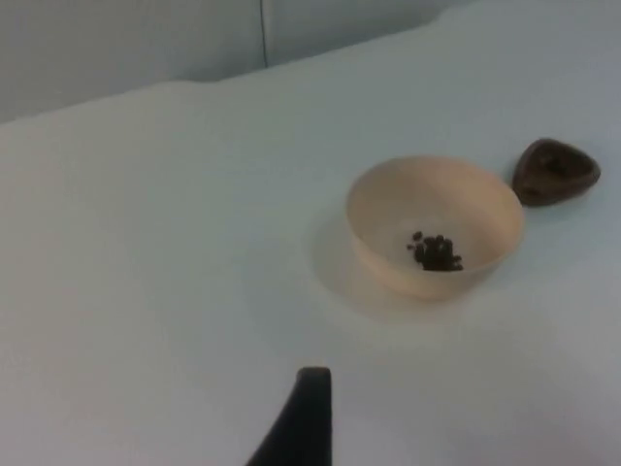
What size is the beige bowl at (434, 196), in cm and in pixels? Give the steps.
Physical size: about 13.9 cm
Opposite edges: (350, 227), (523, 227)
Size in pixels = 523 - 350 = 173 px
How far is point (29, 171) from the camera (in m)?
0.633
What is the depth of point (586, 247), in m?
0.553
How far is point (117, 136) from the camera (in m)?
0.676
